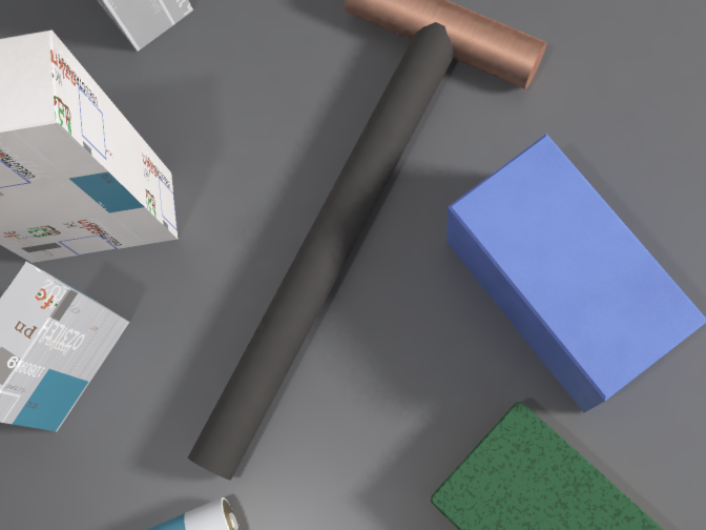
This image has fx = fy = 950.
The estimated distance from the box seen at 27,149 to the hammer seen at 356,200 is 173 mm.
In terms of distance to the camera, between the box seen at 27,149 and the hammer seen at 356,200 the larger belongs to the hammer.
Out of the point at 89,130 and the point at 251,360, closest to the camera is the point at 89,130.
